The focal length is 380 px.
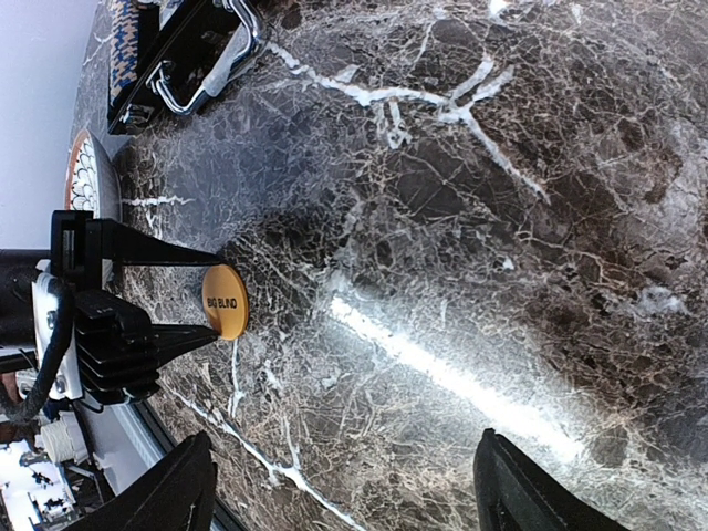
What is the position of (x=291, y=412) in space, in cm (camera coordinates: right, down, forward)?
(-3.0, 8.4, 20.6)

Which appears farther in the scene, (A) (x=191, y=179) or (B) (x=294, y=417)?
(A) (x=191, y=179)

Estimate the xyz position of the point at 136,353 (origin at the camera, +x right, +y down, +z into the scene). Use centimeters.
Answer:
(-6.8, 2.9, 11.0)

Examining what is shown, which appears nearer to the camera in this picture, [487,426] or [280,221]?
[487,426]

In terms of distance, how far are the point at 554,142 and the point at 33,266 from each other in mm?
242

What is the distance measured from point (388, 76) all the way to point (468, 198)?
6.3 cm

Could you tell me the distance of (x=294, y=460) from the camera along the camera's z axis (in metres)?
0.210

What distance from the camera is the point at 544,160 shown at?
0.112 metres

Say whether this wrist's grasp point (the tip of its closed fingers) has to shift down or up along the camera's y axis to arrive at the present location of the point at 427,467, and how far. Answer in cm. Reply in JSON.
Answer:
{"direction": "down", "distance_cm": 3.8}

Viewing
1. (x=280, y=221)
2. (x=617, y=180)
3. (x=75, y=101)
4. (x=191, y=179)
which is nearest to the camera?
(x=617, y=180)

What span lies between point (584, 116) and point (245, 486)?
0.308m

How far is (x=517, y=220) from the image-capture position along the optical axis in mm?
121

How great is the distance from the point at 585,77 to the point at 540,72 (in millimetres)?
16

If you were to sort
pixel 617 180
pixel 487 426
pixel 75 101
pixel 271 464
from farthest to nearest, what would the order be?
pixel 75 101
pixel 271 464
pixel 487 426
pixel 617 180

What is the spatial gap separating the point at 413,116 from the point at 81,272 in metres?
0.171

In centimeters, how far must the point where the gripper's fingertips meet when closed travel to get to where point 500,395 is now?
6.9

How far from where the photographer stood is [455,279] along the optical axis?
0.138 meters

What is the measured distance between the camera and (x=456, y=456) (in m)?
0.143

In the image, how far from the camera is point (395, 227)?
15.2 cm

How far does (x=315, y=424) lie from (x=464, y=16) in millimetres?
207

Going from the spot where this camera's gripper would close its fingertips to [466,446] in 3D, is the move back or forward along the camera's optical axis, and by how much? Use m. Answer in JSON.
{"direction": "forward", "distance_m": 0.046}

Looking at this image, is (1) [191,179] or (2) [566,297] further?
(1) [191,179]

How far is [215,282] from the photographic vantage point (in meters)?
0.234

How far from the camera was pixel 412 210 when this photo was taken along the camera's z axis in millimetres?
147

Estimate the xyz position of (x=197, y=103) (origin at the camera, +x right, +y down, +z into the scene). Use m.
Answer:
(-0.098, -0.109, 0.225)

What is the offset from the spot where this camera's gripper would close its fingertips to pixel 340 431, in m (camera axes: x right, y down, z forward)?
(-0.002, 0.033, 0.090)

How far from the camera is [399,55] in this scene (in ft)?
0.464
